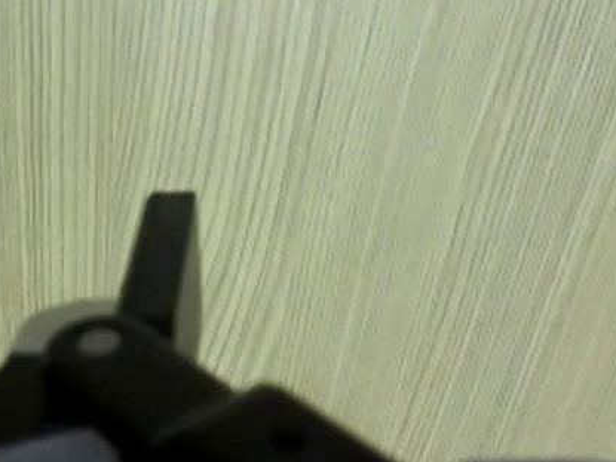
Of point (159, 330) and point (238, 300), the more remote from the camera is point (238, 300).
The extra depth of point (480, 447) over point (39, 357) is 20.6 in.
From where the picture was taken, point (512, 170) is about 19.7 in away.
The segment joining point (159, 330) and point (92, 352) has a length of 0.5 in.
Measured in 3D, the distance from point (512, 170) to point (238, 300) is 5.8 in.
